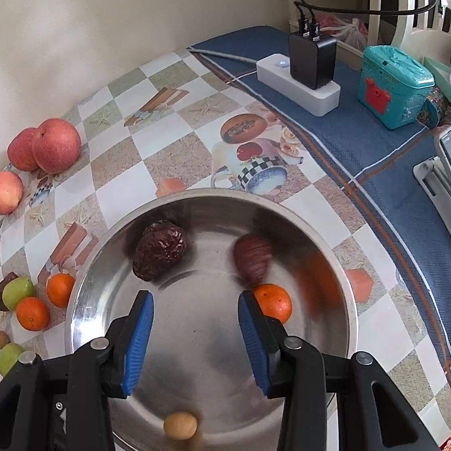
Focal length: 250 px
### Any idea how wide the dark wrinkled fruit near (159, 249) is (cm)? Format: JSON
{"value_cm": 3.8}

### Distance, the small orange near (273, 303) to the dark wrinkled fruit near (159, 249) (cm)? Format: JSON
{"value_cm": 9.8}

### Estimate, in the real 3D scene, the distance from the small tan fruit near (180, 424) to the white power strip near (299, 87). I need it in cm. Format: JSON
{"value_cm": 36.1}

### how long is the thing, the dark wrinkled fruit near (159, 249)
I need it in cm. Format: JSON
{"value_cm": 5.6}

